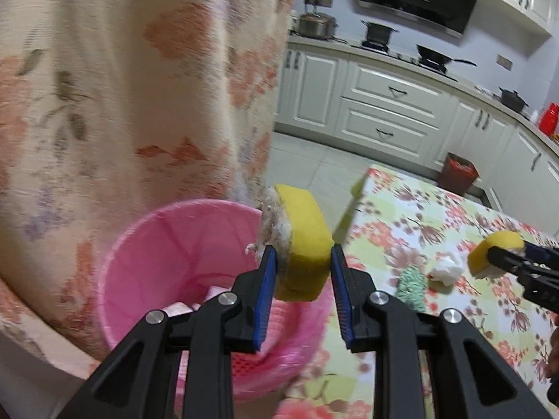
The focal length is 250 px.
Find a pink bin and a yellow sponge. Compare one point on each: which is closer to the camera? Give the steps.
Pink bin: pixel (186, 247), depth: about 32.6 cm
Yellow sponge: pixel (292, 220), depth: about 12.3 cm
Depths: 12.3 < 32.6
Closer: yellow sponge
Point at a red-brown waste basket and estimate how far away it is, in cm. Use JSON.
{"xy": [458, 176], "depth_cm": 143.9}
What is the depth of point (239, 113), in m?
0.430
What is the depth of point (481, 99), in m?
1.252
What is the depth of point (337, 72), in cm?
152.6
